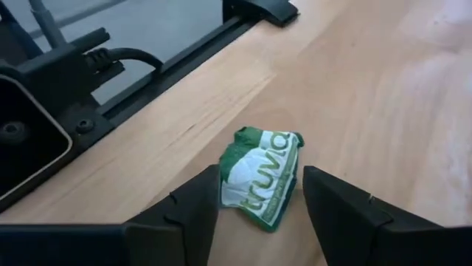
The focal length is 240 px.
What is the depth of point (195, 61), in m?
0.138
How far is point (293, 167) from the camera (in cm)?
10.1
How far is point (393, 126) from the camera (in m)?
0.123
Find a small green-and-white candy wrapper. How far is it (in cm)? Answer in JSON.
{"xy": [259, 158], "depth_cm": 10.2}
